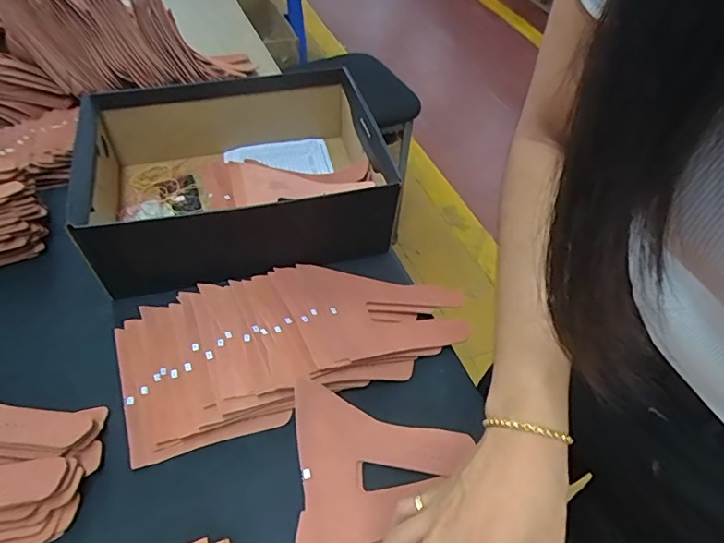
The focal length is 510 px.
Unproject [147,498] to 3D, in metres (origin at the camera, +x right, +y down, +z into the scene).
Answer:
(-0.183, 0.193, 0.439)

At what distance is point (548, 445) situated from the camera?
0.994 feet

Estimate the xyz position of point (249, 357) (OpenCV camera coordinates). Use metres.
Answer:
(-0.109, 0.084, 0.500)

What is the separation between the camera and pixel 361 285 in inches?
22.86

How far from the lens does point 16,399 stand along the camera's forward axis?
1.731 feet

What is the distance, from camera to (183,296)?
1.872ft

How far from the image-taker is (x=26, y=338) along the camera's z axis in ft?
1.834

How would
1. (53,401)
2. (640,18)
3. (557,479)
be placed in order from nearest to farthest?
(640,18)
(557,479)
(53,401)

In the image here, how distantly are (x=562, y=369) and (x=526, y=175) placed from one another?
13.5 cm

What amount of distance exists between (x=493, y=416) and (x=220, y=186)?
463mm

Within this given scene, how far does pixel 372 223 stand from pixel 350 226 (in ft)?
0.088

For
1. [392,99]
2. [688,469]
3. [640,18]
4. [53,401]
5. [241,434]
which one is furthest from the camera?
[392,99]

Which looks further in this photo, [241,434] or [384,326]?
[384,326]

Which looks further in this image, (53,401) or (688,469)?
(53,401)

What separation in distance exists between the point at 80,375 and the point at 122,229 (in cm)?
17.6

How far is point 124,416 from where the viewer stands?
48.3 cm

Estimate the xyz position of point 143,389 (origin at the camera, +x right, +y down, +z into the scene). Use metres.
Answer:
(-0.211, 0.114, 0.497)

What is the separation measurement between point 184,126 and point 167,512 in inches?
19.25

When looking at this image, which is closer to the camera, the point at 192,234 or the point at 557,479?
the point at 557,479

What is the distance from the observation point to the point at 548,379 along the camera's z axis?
320 mm

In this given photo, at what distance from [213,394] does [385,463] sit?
171mm

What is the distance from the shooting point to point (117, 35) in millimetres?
822

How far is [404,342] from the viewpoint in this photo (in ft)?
1.770
